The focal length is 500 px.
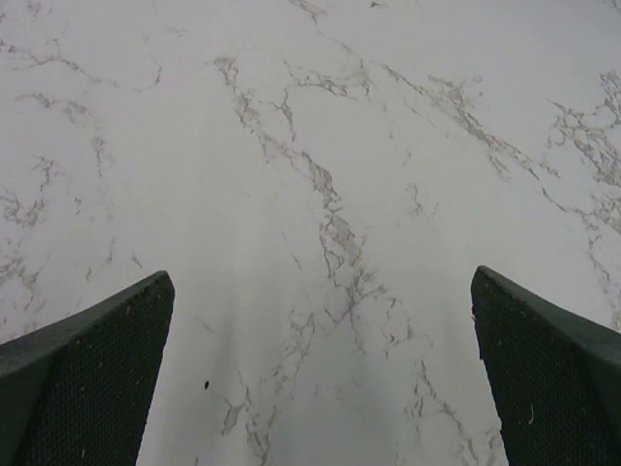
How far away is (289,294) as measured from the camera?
227mm

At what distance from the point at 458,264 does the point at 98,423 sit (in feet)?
0.579

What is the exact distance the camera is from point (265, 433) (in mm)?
200

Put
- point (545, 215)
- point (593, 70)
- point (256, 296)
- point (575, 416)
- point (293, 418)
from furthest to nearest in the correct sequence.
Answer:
1. point (593, 70)
2. point (545, 215)
3. point (256, 296)
4. point (293, 418)
5. point (575, 416)

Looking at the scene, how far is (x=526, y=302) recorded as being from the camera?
11.4 centimetres

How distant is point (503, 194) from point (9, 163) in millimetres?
254

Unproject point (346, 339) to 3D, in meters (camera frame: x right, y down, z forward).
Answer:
(0.016, 0.046, 0.218)

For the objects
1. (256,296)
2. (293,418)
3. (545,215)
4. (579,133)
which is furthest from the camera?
(579,133)

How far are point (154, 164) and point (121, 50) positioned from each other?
0.088 meters

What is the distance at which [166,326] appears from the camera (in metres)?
0.147

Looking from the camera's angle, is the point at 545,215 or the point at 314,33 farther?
the point at 314,33

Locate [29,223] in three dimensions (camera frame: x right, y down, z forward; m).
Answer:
(-0.133, -0.005, 0.239)

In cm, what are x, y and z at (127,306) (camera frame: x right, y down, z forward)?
(-4.4, 1.7, 12.1)

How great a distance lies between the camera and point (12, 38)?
0.296 meters

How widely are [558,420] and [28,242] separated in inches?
9.03

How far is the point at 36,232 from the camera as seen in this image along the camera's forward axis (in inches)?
9.34

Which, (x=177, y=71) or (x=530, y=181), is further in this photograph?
(x=177, y=71)

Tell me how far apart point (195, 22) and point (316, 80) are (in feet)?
0.291

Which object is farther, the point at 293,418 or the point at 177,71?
the point at 177,71

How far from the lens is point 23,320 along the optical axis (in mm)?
218

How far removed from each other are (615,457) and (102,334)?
0.098 metres

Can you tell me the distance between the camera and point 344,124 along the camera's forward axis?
0.275 m

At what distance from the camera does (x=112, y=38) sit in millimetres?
299
